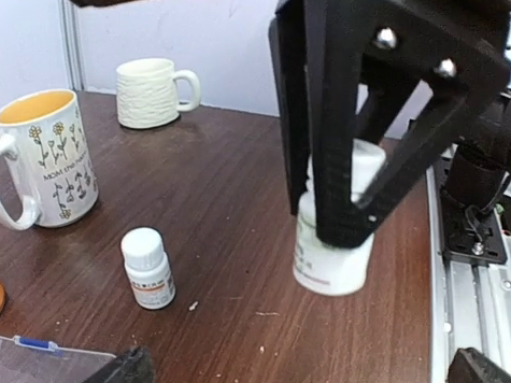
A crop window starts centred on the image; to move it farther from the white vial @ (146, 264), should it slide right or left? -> Right.
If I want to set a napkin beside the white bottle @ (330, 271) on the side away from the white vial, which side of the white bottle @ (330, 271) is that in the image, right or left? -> Right.
